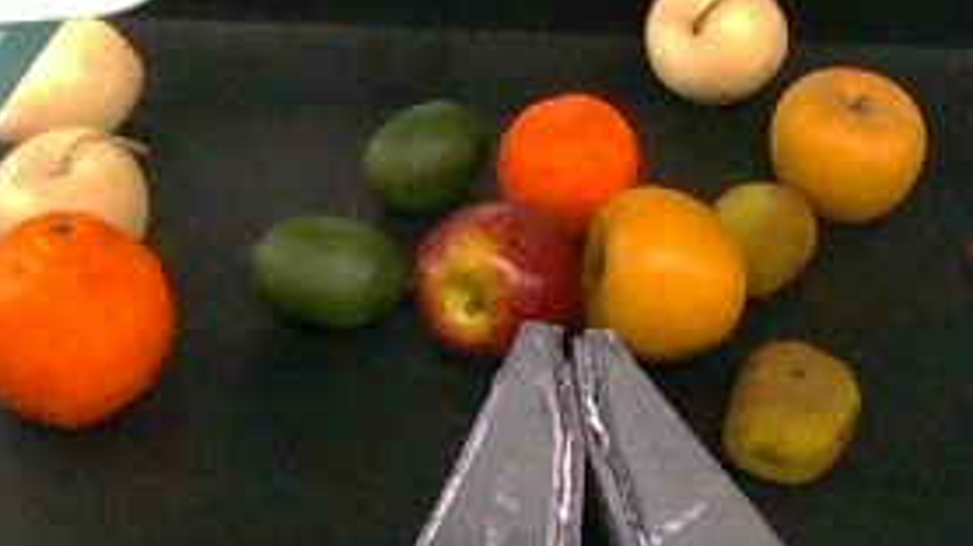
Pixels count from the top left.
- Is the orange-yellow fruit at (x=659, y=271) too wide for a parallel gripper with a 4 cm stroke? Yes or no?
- Yes.
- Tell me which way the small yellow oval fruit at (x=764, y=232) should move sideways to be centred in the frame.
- Left.
